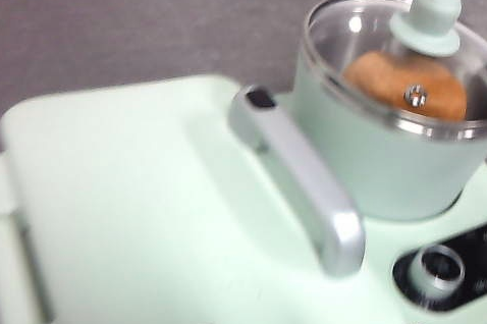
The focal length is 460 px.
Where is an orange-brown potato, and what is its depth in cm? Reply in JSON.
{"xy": [404, 86], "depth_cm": 31.0}
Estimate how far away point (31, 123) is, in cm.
29.0
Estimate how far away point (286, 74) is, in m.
0.53
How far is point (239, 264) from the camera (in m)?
0.26
